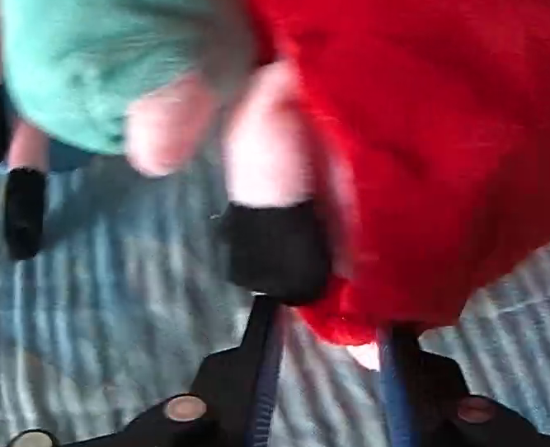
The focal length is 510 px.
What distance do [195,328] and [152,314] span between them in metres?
0.018

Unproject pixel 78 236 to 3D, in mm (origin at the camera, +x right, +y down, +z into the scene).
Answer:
(-86, 7, 213)

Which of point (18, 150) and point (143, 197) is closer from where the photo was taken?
point (18, 150)

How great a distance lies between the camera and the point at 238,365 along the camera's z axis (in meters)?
0.097

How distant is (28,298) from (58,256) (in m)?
0.023

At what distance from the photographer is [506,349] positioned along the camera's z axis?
0.612ft

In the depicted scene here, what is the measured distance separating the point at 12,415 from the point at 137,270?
0.084 meters

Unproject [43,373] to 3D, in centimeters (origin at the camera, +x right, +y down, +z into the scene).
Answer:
(-9.6, 6.3, 18.9)

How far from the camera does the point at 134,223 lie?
0.705 feet

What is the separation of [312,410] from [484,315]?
78mm

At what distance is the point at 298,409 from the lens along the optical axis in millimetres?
182

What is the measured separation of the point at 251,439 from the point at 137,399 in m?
0.119

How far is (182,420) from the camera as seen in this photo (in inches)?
3.18

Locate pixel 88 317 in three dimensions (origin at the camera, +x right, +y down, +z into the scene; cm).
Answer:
(-7.7, 3.9, 19.9)

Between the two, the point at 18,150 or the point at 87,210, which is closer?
the point at 18,150

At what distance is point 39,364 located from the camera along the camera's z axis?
191 millimetres

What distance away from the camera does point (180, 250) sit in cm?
20.9

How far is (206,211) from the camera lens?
21.5 cm

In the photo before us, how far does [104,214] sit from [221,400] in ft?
0.486

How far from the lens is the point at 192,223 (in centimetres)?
21.3
